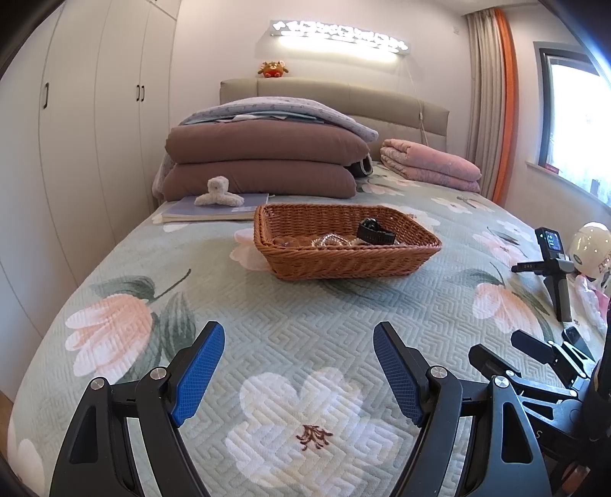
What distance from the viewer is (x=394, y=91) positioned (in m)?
1.509

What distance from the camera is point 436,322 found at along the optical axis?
273 millimetres

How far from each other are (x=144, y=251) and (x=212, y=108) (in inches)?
23.09

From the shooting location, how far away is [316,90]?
4.556ft

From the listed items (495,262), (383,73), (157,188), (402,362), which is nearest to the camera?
(402,362)

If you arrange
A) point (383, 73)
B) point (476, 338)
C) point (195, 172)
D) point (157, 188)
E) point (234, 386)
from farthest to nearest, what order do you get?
1. point (383, 73)
2. point (157, 188)
3. point (195, 172)
4. point (476, 338)
5. point (234, 386)

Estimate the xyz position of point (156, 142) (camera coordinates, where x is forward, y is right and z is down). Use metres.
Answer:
(1.431, -1.136, -0.940)

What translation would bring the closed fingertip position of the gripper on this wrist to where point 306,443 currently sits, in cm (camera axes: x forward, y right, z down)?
(1.9, 0.5, 11.3)

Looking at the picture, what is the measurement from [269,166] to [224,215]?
9.04 inches

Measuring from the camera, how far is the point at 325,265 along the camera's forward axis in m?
0.309

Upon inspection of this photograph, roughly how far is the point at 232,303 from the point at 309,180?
49.8cm

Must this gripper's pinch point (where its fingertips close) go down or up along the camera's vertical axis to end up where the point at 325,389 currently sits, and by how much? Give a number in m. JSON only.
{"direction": "down", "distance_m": 0.086}

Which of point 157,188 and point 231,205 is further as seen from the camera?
point 157,188

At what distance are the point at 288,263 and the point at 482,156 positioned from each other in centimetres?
235.8

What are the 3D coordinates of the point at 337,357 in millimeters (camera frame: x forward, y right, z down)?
(229, 38, 100)

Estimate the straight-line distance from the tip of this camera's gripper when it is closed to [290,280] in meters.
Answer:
0.201

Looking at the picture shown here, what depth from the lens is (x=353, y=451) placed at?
144 millimetres

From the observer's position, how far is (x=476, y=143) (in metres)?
1.649

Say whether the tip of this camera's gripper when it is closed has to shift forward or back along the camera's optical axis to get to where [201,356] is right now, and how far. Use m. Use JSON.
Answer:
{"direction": "back", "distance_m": 0.048}

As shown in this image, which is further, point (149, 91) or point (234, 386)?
point (149, 91)

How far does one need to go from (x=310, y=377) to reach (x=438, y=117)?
221.0cm

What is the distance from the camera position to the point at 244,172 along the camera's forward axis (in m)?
0.636

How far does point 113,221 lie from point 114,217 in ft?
0.088

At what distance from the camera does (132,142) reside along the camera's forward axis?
1.127 metres

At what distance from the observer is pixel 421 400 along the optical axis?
58mm

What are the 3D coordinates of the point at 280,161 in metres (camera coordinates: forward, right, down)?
(0.655, -0.062, -0.297)

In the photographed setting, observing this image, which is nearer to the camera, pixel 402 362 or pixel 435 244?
pixel 402 362
